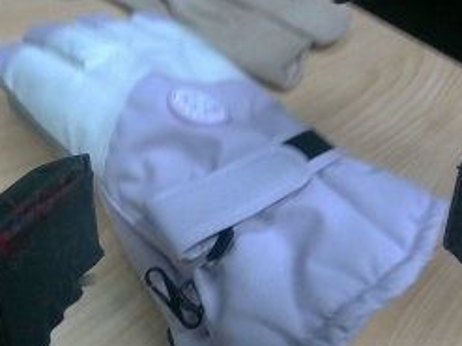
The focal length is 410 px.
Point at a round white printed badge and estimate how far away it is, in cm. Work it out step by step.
Position in the image: (197, 107)
Edges: (170, 93), (225, 121)
Span in pixels = sqrt((225 - 170)**2 + (121 - 93)**2) = 62 px
Real span ~ 2.8 cm
Depth = focal length * real span / span in pixels = 410 * 2.8 / 62 = 18.5 cm
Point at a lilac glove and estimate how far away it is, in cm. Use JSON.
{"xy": [279, 234], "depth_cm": 15.1}
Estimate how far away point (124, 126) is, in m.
0.181
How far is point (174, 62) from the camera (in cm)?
21.2
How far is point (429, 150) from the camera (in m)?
0.310
